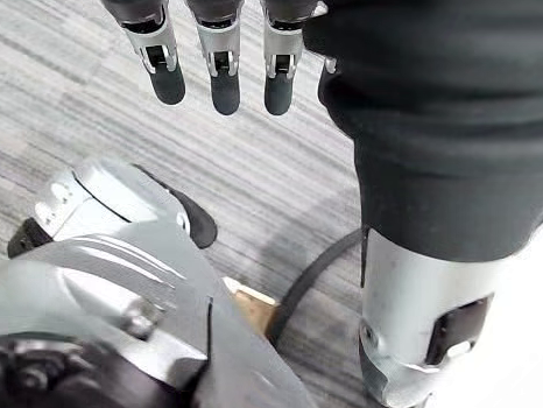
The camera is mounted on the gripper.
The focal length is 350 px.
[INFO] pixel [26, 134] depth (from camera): 20.2 in
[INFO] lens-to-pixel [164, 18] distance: 5.2 in
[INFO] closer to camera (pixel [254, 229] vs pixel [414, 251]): Pixel [414, 251]
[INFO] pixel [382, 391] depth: 3.8 in
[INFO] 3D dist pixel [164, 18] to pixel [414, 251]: 4.8 in
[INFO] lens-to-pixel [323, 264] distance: 23.0 in
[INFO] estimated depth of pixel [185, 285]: 7.5 in
